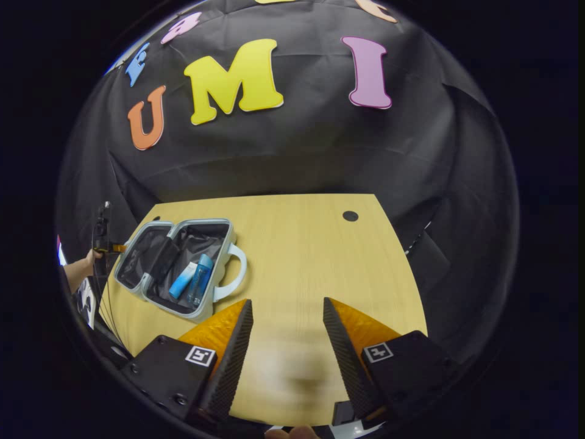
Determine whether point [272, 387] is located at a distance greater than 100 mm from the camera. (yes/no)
yes
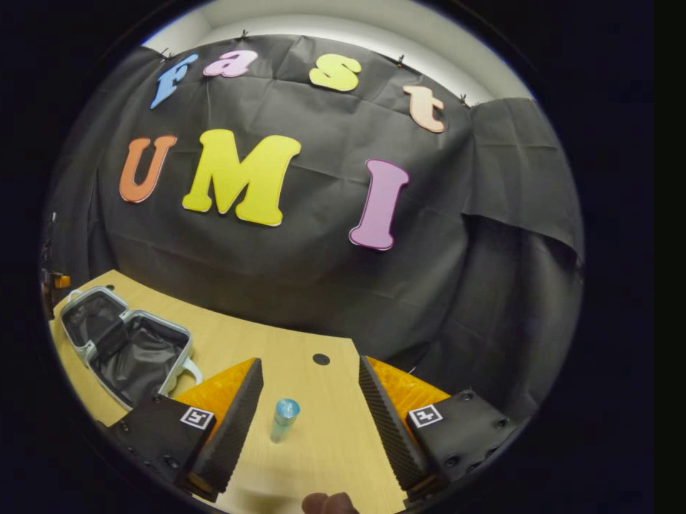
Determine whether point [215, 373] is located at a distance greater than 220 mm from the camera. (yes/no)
yes
